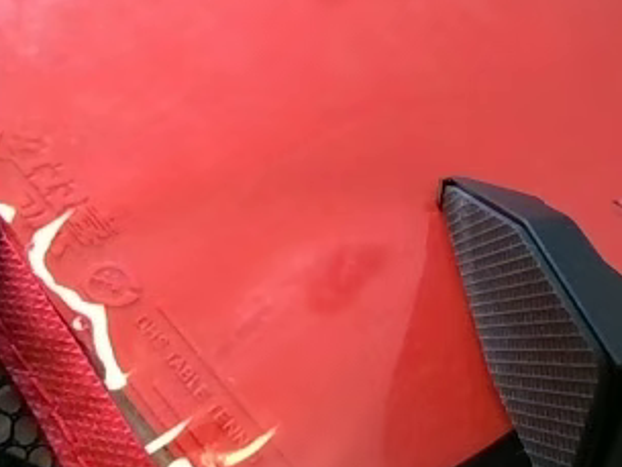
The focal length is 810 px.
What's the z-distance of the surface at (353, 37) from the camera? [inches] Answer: 5.8 inches
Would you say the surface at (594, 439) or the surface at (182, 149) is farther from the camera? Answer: The surface at (182, 149)
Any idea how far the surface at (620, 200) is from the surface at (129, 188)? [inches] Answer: 3.2 inches
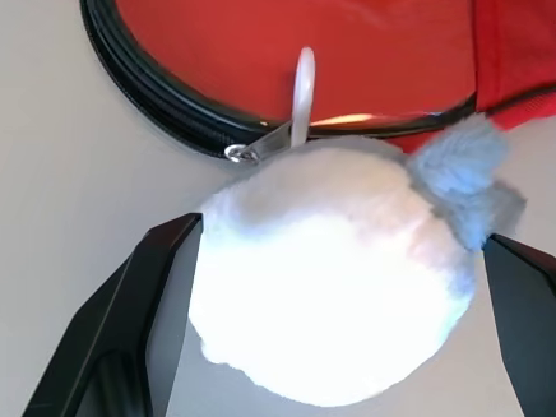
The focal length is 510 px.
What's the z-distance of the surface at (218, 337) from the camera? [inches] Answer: 5.5 inches
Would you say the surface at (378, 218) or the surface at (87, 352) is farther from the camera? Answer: The surface at (378, 218)
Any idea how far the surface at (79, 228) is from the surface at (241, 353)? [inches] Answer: 3.6 inches
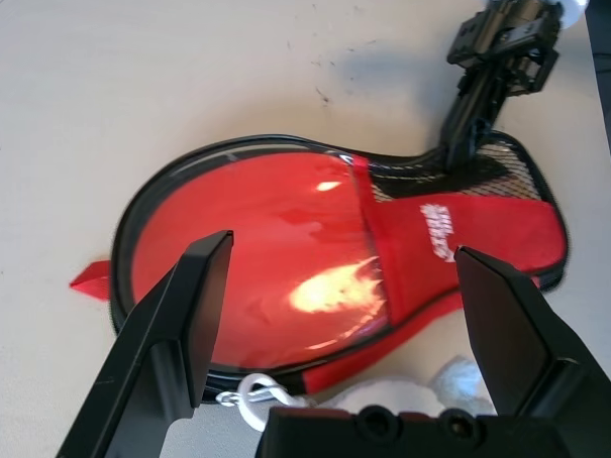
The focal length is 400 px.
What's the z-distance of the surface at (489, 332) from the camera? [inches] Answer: 4.0 inches
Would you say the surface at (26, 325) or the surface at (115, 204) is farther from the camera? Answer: The surface at (115, 204)
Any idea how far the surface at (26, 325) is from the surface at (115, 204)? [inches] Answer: 3.8 inches
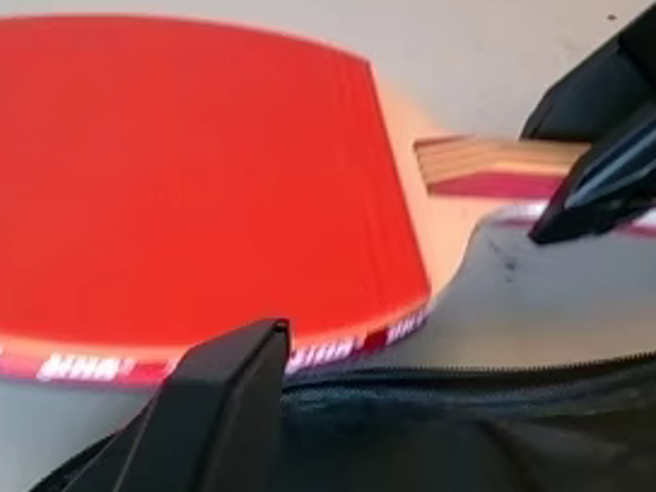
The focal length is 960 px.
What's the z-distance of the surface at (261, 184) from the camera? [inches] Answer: 10.8 inches
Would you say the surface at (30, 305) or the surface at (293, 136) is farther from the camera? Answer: The surface at (293, 136)
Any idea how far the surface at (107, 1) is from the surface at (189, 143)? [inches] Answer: 10.0 inches
